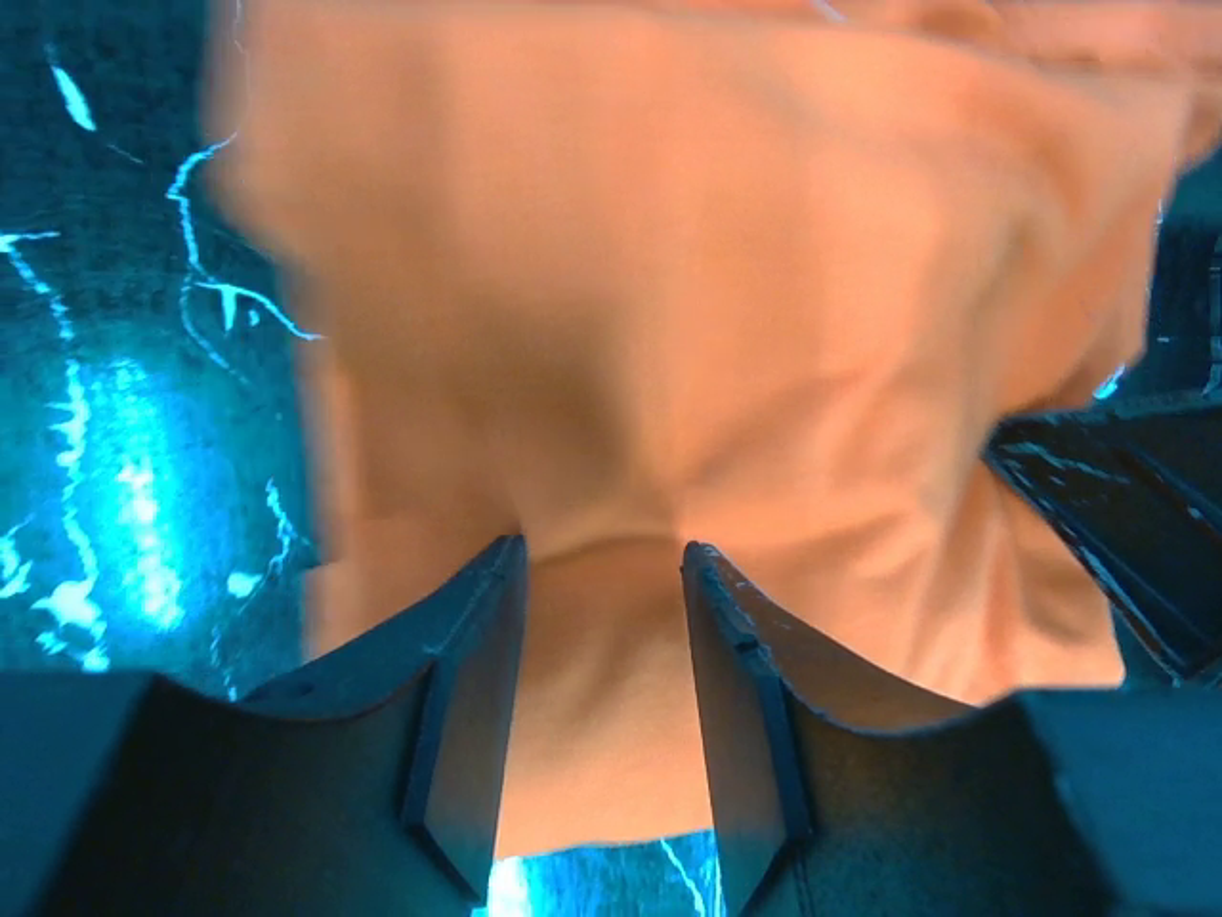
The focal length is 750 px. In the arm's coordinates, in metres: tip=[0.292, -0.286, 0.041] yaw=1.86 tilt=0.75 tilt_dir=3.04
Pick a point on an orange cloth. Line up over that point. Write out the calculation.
Orange cloth: at (655, 277)
Spot straight below the gripper: (581, 541)
Gap right in the picture ≈ 0.016 m
Gap up in the picture ≈ 0.057 m
Picture right, in the arm's axes = (cos(yaw), sin(yaw)) = (cos(1.86), sin(1.86)) = (-0.285, 0.958)
Picture up, in the arm's axes = (-sin(yaw), cos(yaw)) = (-0.958, -0.285)
Move = gap right · picture right + gap up · picture up = 0.016 · (-0.285, 0.958) + 0.057 · (-0.958, -0.285) = (-0.059, -0.001) m
Target = tip + move = (0.292, -0.286) + (-0.059, -0.001) = (0.233, -0.287) m
Length of the move = √((-0.059)² + (-0.001)²) = 0.059 m
Lined up to begin with (within 0.02 m)? 0.059 ≥ 0.02, so no
